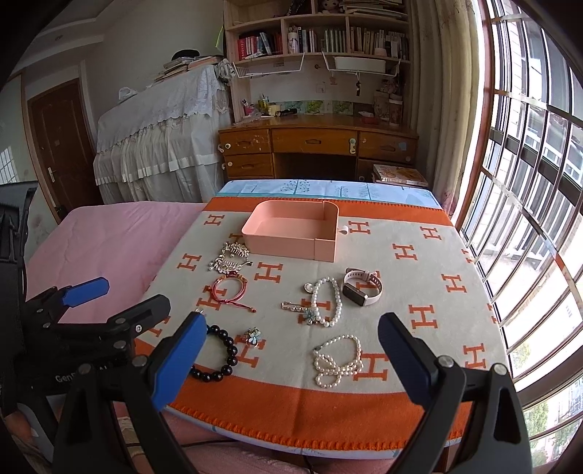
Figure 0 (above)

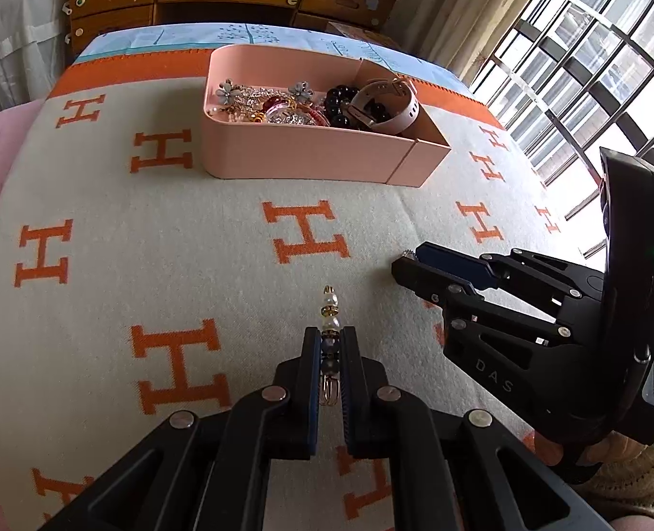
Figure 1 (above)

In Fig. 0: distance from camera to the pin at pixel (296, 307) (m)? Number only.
0.330
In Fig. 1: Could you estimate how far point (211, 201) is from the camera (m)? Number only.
0.172
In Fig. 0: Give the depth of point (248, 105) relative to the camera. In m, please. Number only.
1.378
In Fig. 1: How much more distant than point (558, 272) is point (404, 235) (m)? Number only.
0.070
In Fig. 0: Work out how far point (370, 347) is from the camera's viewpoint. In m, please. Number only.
0.274
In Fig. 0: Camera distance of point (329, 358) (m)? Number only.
0.267
